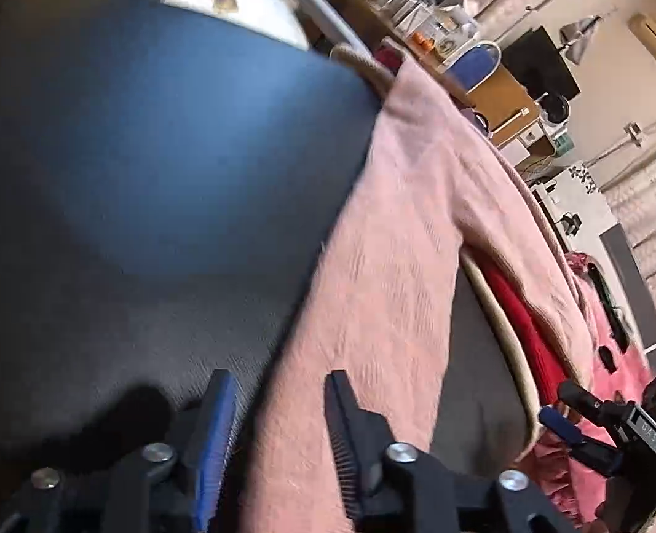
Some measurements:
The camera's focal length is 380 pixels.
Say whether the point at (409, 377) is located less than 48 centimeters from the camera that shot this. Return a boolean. True
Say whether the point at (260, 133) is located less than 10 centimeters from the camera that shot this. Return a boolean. False
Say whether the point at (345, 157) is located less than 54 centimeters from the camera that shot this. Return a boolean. True
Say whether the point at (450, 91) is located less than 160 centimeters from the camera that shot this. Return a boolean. True
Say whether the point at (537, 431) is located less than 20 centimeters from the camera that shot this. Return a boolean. False
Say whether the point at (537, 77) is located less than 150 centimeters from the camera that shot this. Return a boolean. False
